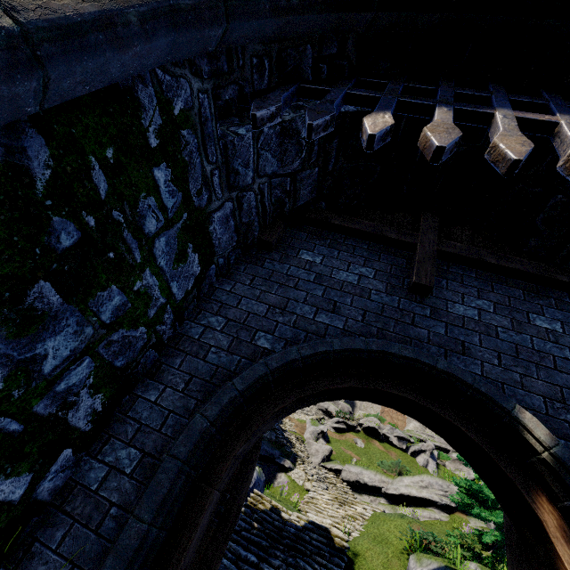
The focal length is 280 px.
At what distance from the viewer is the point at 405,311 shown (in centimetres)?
346

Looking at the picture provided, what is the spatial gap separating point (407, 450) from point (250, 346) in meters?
33.6

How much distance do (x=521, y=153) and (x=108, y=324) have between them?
3.28 m

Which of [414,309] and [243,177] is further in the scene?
[414,309]

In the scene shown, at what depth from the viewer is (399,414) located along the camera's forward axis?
136 feet

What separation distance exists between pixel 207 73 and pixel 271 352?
2618 millimetres

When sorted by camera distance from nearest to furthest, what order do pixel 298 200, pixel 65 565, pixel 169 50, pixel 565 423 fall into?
pixel 169 50
pixel 65 565
pixel 565 423
pixel 298 200

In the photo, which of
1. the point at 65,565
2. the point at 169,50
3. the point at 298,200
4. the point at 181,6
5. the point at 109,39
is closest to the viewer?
the point at 109,39

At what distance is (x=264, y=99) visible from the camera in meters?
2.60

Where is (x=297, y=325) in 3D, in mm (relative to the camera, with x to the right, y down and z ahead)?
(150, 470, 3303)

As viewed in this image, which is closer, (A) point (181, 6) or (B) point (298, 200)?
(A) point (181, 6)

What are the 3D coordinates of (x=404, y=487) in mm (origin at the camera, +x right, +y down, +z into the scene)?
(7323, 12386, 17422)

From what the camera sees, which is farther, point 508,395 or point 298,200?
point 298,200

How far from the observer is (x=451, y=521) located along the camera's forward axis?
15445mm

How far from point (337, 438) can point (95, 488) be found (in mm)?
29425

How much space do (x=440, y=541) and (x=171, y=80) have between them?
52.9 feet

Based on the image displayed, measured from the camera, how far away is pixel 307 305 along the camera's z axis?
11.4ft

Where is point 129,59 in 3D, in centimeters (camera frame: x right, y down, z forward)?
(-86, -125, 158)

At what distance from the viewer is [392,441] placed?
29438 mm

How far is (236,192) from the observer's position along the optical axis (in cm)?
331

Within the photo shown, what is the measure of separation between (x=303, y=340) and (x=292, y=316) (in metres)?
0.34

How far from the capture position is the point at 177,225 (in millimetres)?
2684

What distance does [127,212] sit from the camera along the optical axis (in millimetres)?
2100
